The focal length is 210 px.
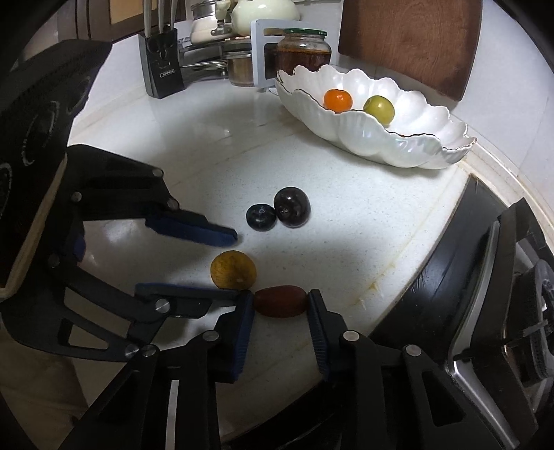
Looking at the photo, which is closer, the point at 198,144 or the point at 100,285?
the point at 100,285

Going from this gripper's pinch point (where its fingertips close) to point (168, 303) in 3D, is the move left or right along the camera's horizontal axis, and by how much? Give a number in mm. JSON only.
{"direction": "left", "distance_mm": 54}

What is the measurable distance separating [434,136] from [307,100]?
11.7cm

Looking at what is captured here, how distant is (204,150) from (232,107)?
6.06 inches

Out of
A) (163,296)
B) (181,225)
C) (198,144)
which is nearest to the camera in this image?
(163,296)

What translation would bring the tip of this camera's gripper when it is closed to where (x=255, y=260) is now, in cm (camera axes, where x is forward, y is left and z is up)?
(1.7, 1.8, 2.1)

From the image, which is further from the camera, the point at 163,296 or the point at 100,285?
the point at 163,296

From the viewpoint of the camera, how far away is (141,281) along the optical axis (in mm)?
133

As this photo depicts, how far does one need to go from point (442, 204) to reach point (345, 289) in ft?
0.53

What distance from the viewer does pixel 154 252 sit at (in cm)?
14.8

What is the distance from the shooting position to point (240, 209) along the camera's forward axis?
173 millimetres

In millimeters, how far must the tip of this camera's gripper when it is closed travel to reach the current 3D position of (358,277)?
54

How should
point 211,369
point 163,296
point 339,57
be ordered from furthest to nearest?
point 339,57, point 163,296, point 211,369

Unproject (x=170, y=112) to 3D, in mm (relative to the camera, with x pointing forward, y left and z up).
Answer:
(336, 223, 253)

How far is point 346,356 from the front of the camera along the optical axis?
0.07 m

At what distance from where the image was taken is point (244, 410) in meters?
0.09

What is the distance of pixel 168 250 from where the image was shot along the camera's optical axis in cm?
14.9

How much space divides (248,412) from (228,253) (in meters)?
0.10

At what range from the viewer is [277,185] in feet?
0.63

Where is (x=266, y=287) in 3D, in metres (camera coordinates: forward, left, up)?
(0.134, 0.009, -0.032)

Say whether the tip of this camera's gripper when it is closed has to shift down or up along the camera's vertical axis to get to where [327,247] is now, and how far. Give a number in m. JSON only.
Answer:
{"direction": "up", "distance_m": 0.029}

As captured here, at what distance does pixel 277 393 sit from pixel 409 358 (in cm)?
7.4

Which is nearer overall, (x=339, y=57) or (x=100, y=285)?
(x=100, y=285)

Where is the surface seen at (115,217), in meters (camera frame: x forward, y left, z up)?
(0.097, 0.097, 0.012)

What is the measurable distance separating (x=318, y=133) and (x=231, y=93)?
0.30 meters

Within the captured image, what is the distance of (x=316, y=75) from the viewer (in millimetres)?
284

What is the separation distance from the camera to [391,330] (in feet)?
0.36
